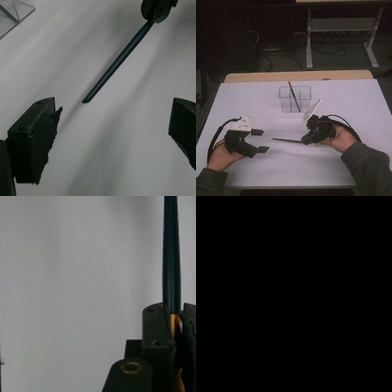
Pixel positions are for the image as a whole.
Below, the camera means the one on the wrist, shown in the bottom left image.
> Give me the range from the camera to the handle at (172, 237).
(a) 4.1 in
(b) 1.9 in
a
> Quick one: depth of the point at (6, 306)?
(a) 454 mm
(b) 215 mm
b
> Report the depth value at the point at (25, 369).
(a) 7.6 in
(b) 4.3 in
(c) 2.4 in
a
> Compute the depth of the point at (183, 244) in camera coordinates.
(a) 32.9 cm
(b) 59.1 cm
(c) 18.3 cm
c
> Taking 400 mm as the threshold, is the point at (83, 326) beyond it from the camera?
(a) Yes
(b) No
b
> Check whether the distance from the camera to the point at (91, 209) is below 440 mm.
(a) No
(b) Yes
b
